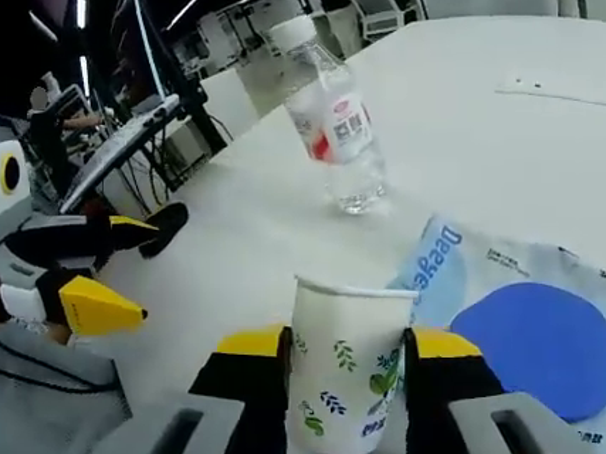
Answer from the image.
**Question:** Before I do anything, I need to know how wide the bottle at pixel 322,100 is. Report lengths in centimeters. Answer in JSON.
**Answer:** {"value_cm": 6}

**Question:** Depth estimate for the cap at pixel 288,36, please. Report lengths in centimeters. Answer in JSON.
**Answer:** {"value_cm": 19}

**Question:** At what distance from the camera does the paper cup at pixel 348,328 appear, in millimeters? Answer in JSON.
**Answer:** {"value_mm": 100}

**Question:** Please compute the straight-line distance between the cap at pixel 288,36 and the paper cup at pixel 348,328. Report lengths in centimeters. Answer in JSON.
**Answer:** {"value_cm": 19}

